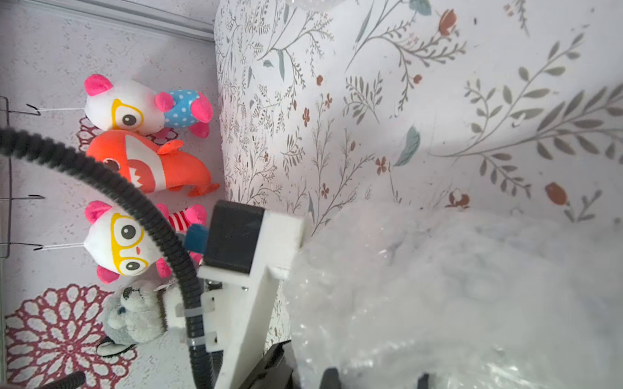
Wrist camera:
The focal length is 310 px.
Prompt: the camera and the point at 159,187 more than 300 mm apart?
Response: yes

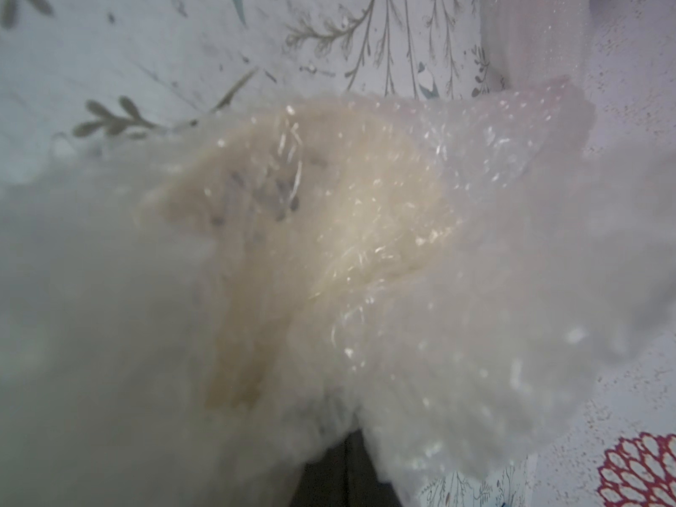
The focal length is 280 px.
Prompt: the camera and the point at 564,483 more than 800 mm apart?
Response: no

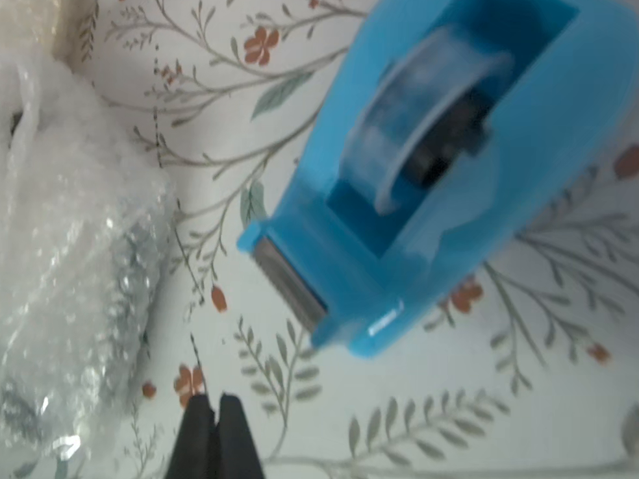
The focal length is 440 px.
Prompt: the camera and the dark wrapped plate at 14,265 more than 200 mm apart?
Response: no

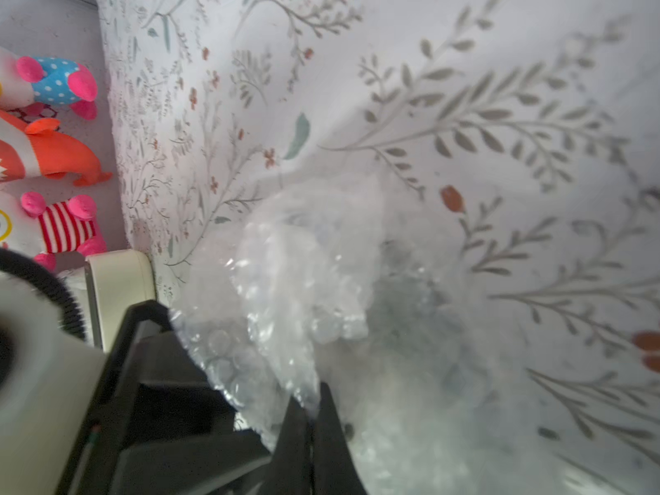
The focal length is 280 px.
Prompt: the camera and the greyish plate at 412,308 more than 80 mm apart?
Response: yes

